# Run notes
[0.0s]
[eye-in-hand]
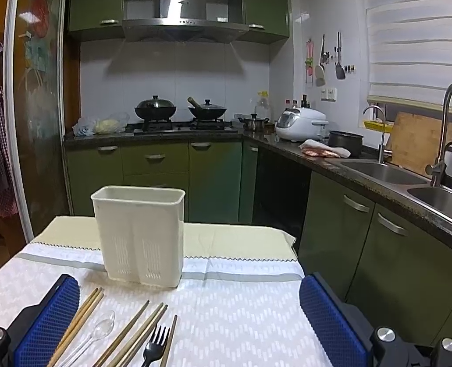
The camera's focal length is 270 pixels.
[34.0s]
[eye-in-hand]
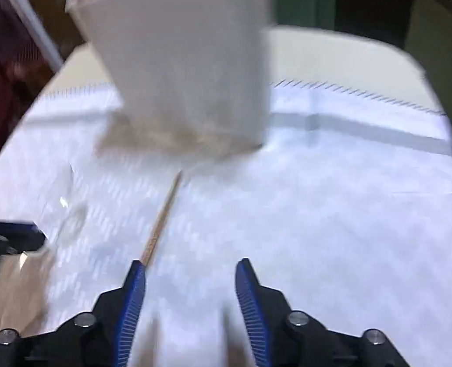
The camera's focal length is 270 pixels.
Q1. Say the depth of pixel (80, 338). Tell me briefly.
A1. I'd estimate 0.06 m.

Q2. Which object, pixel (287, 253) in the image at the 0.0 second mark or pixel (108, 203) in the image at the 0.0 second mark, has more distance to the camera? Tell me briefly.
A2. Probably pixel (287, 253) in the image at the 0.0 second mark.

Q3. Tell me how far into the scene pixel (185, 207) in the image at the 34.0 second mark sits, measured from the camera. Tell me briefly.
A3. It's 0.22 m away.

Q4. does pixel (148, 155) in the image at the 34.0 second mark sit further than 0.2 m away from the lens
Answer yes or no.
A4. Yes.

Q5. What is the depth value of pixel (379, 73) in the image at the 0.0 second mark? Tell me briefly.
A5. Approximately 1.36 m.

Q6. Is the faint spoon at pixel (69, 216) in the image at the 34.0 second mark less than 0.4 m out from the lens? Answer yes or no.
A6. Yes.

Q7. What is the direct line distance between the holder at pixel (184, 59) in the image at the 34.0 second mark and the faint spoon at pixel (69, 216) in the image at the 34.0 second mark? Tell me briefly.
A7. About 0.18 m, straight-line.

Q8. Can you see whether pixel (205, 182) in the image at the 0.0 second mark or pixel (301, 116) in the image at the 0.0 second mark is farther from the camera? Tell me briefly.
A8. Pixel (205, 182) in the image at the 0.0 second mark is the more distant one.

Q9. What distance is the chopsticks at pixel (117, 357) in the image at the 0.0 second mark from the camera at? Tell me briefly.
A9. 0.27 m.

